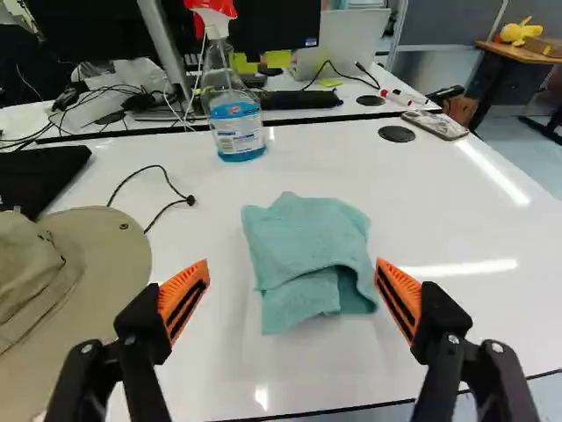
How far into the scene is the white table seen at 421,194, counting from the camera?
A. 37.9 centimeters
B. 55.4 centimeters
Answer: A.
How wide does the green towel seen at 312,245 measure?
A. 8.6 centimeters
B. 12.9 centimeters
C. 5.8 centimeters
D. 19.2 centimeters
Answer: B.
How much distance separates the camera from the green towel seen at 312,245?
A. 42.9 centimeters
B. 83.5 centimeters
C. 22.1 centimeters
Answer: C.
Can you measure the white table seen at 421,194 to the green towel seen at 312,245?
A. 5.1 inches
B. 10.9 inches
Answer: B.
